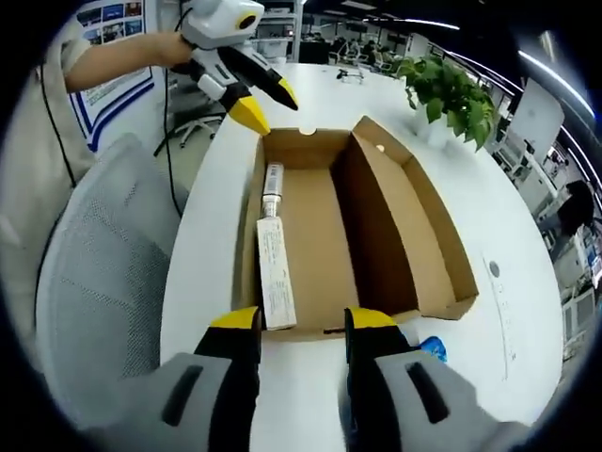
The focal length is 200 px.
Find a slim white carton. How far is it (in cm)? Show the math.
Pixel: (275, 271)
Edge pixels: (260, 275), (288, 271)
Apparent span = √((288 − 260)² + (275 − 271)²) = 28 px
Physical span ≈ 2.7 cm
Distance = focal length × physical span ÷ apparent span = 200 × 2.7 ÷ 28 = 19.3 cm
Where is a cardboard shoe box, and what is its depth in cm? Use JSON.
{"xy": [320, 240], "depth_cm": 27.9}
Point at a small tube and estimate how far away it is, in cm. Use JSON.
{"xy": [272, 179], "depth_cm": 30.6}
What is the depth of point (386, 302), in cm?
19.1
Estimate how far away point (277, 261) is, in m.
0.191
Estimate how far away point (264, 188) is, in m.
0.295
